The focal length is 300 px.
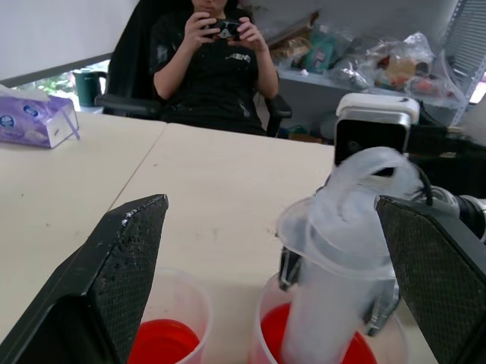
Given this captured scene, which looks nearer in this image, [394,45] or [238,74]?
[238,74]

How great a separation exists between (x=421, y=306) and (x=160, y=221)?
77mm

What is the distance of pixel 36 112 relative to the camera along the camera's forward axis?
490 millimetres

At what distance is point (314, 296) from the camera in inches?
6.63

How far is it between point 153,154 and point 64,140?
0.525ft

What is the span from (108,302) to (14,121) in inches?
21.53

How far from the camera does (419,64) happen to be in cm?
131.8

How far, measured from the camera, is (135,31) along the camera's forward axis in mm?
1014

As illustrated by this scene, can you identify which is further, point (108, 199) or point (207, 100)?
point (207, 100)

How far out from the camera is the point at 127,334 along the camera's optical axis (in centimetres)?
6.9

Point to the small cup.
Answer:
(168,326)

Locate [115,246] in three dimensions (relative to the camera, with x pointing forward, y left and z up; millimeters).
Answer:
(66, 28, -14)

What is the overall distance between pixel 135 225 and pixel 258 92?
104.8cm

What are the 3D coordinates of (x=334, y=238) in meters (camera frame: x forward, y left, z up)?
(0.138, -0.043, -0.025)

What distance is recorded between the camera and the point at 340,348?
192 mm

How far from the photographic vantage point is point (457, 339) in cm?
6.3

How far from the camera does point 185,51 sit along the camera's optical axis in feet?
3.036

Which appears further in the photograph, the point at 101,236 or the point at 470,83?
the point at 470,83
